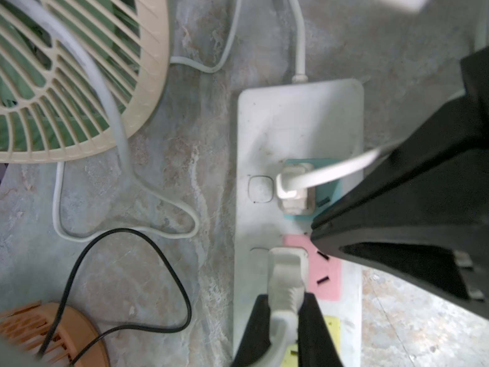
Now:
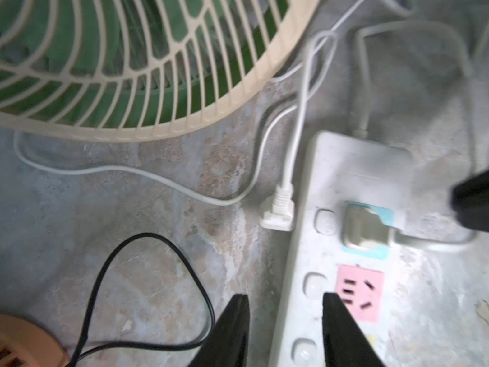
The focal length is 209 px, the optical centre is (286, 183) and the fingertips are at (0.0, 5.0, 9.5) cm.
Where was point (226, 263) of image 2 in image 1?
[196, 250]
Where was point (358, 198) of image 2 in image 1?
[295, 155]
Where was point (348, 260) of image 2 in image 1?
[292, 229]
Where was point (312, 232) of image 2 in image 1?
[248, 203]
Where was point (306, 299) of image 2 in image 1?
[253, 276]
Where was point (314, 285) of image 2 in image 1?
[260, 260]
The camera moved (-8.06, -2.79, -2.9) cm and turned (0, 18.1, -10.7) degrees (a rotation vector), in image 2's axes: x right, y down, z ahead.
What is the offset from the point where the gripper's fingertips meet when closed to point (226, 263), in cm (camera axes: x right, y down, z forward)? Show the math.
Match in image 1: (196, 250)
Lens distortion: small
Without the rotation = (196, 250) rotated by (0, -18.1, 10.7) degrees = (87, 237)
Parallax in x = 87 - 226 = -139 px
Pixels from centre = 87 - 286 = -199 px
Depth = (focal length × move right - pixels from centre × move ahead) / parallax = (209 × (-8.06) - (-199) × (-2.9)) / (-139) = (-1684.54 - 577.1) / (-139) = -2261.64 / (-139) = 16.3 cm
Right of the camera ≈ -4.6 cm
Down from the camera ≈ 5.8 cm
Offset = (right, down, depth) - fingertips = (-4.6, 5.8, 16.3) - (0.0, 5.0, 9.5) = (-4.6, 0.8, 6.8) cm
If I closed now, would that point be between the fingertips? no
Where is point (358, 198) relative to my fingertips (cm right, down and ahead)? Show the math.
Match in image 1: (295, 155)
Lens distortion: small
Without the rotation = (295, 155) rotated by (0, -18.1, 10.7) degrees = (233, 150)
Parallax in x = 233 - 358 = -125 px
Pixels from centre = 233 - 286 = -53 px
Depth = (focal length × move right - pixels from centre × move ahead) / parallax = (209 × (-8.06) - (-53) × (-2.9)) / (-125) = (-1684.54 - 153.7) / (-125) = -1838.24 / (-125) = 14.7 cm
Right of the camera = (x - centre x) × depth / focal length = (358 - 286) × 14.7 / 209 = 5.1 cm
Down from the camera = (y - centre y) × depth / focal length = (198 - 183) × 14.7 / 209 = 1.1 cm
Offset = (right, down, depth) - fingertips = (5.1, 1.1, 14.7) - (0.0, 5.0, 9.5) = (5.1, -3.9, 5.2) cm
If I closed now, would that point be between the fingertips? no
